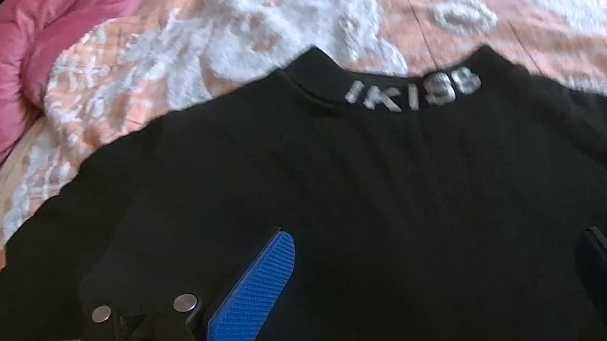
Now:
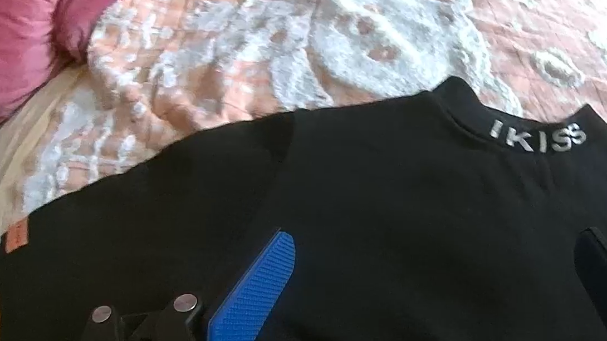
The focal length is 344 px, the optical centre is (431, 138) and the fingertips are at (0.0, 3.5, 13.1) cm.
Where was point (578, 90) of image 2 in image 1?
[487, 34]
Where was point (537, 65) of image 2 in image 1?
[435, 17]
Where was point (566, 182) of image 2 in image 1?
[446, 140]
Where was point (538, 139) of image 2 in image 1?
[406, 94]
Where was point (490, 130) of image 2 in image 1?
[346, 94]
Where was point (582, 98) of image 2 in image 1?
[491, 41]
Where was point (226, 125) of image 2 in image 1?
[120, 138]
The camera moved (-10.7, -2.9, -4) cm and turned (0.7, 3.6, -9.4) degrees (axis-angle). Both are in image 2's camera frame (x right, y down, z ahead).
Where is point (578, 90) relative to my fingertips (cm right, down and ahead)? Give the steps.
Match in image 1: (487, 34)
Lens distortion: too large to triangulate
Estimated depth ≈ 33.1 cm
Right of the camera ≈ 15.2 cm
Down from the camera ≈ -5.0 cm
From the fingertips = (right, down, depth) − fingertips = (15.2, -5.0, 33.1) − (0.0, 3.5, 13.1) = (15.2, -8.5, 20.0) cm
If I closed now, would that point be between the fingertips? no
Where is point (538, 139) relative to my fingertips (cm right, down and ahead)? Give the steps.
Match in image 1: (406, 94)
Lens distortion: small
With the camera's turn undone = (406, 94) rotated by (-0.7, -3.6, 9.4) degrees = (392, 93)
Shift in x = 392 − 538 = -146 px
Pixels from centre = 392 − 431 = -39 px
Depth = (focal length × move right − pixels from centre × move ahead) / shift = (344 × (-10.7) − (-39) × (-4)) / (-146) = (-3680.8 − 156) / (-146) = -3836.8 / (-146) = 26.3 cm
Right of the camera ≈ 8.5 cm
Down from the camera ≈ 0.1 cm
From the fingertips = (right, down, depth) − fingertips = (8.5, 0.1, 26.3) − (0.0, 3.5, 13.1) = (8.5, -3.4, 13.2) cm
If I closed now, would that point be between the fingertips? no
